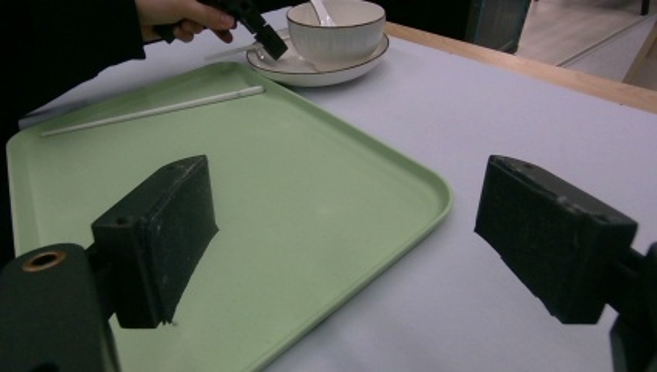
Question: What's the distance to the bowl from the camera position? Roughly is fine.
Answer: 362 mm

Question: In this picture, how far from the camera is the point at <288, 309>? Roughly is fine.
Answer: 192 mm

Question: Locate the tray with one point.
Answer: <372, 163>

